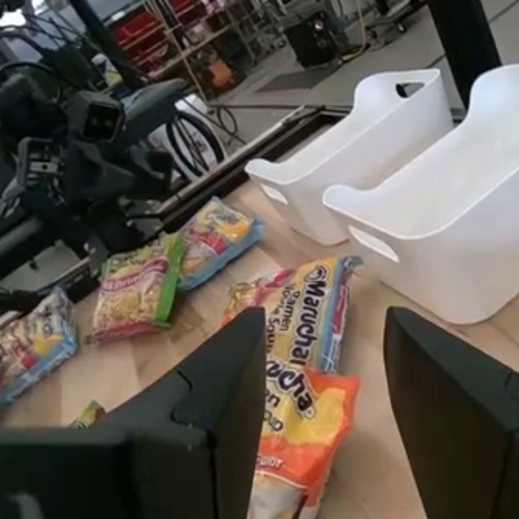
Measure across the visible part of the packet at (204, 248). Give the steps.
Real size ≈ 10.0 cm
Edges: (181, 272), (240, 213)
Size in the image = √((240 − 181)² + (272 − 213)²) = 83 px
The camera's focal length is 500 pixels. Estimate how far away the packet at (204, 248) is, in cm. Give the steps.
Distance from the camera = focal length × real size / size in the image = 500 × 10.0 / 83 = 60.2 cm
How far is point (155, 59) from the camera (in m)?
5.355
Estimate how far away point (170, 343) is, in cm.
49.3
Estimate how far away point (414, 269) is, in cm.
30.2
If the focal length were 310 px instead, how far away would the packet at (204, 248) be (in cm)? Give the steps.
Distance from the camera = focal length × real size / size in the image = 310 × 10.0 / 83 = 37.3 cm
